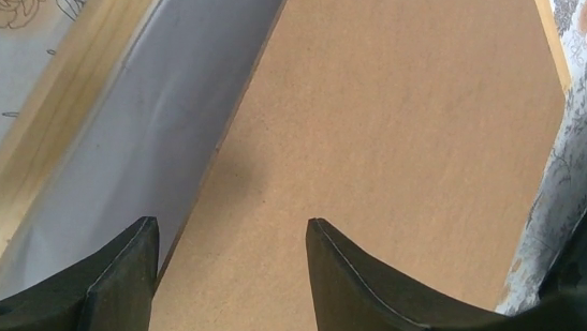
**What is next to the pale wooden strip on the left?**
A smooth grey-white surface

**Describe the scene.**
A close view shows a large flat brown board, with a smooth grey-white surface and a pale wooden strip to its left. Two dark gripper fingers reach in from the bottom edge. A worn, mottled white and grey edge runs along the right side, and some line drawing is visible in the top left corner.

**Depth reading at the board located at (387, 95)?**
about 10.4 in

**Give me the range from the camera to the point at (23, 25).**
about 5.8 in

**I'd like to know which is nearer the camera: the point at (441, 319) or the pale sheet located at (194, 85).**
the point at (441, 319)

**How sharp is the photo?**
It is somewhat soft, with limited fine detail.

